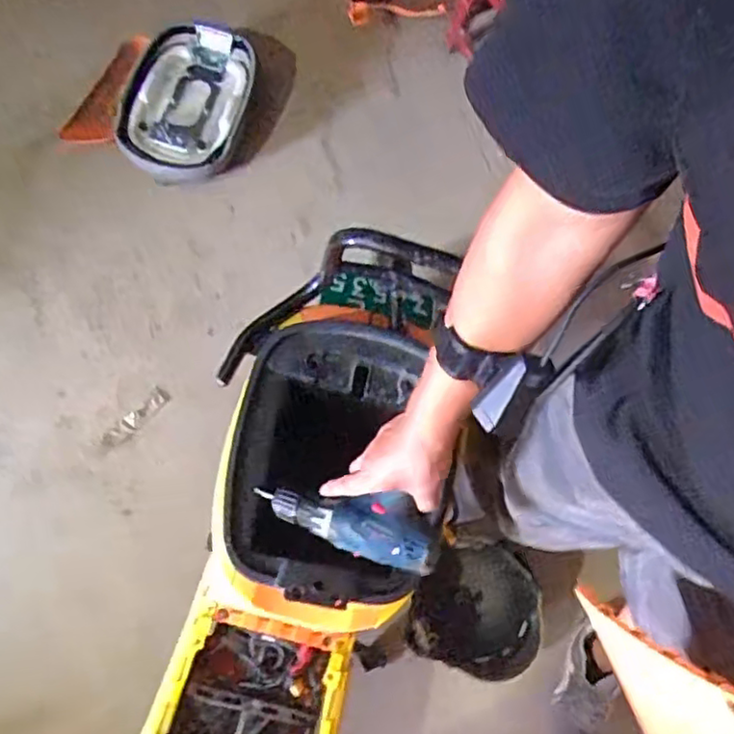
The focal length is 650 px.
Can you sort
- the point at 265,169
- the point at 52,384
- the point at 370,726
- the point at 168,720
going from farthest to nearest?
the point at 265,169 → the point at 52,384 → the point at 370,726 → the point at 168,720

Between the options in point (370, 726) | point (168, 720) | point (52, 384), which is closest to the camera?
point (168, 720)

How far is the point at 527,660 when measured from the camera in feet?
3.819

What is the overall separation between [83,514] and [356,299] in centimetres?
82.6

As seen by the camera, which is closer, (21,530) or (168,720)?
(168,720)

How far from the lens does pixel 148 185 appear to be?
1504 mm

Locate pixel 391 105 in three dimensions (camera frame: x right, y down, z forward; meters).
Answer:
(0.057, -0.607, 1.540)

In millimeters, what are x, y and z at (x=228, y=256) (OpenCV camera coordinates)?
(-331, -263, 1574)

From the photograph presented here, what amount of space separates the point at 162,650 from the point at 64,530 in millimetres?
331

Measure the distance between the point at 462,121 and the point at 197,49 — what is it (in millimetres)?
667

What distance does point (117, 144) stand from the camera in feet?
5.002

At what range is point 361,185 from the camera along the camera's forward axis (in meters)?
1.607

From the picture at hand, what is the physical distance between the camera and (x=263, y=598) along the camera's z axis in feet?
2.358

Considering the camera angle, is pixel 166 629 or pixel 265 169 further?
pixel 265 169

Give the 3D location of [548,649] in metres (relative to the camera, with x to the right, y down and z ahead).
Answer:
(0.330, 0.514, 1.172)

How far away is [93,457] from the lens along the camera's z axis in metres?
1.339

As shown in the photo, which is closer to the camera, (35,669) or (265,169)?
(35,669)

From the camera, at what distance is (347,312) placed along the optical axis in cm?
78.4

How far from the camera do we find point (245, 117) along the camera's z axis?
1.581m

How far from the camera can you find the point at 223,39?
5.332ft

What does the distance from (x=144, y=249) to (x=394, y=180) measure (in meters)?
0.614

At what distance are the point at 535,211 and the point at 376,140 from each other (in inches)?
48.34

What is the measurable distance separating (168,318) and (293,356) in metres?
0.839
